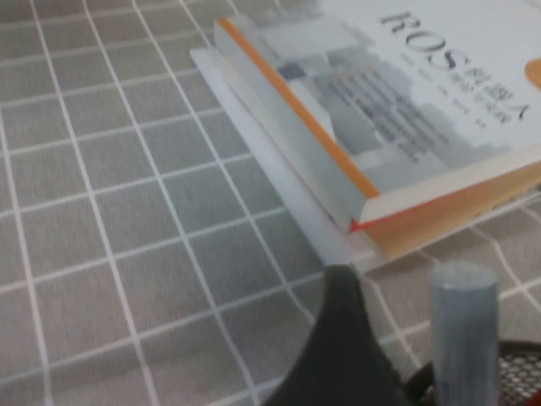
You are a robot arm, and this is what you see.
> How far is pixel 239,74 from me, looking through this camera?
349 mm
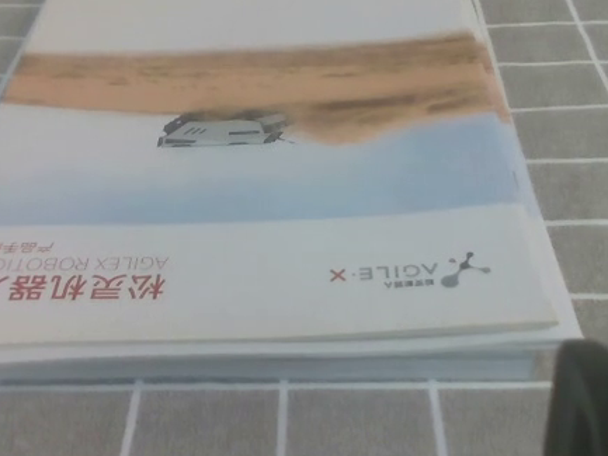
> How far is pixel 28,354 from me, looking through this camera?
268 mm
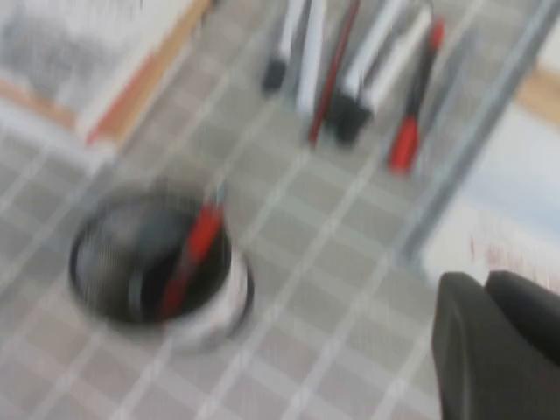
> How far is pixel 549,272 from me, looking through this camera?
337 mm
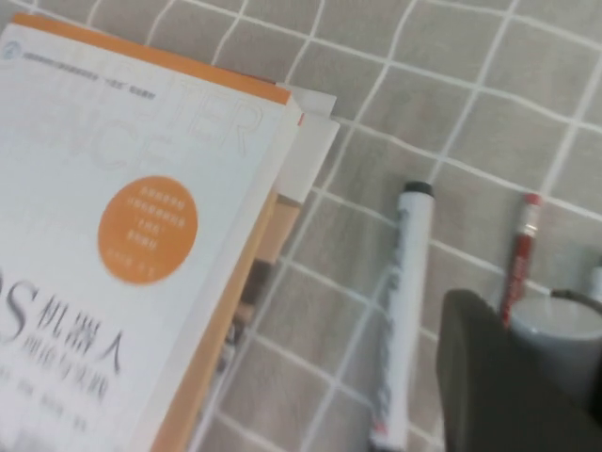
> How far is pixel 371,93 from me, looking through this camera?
300 mm
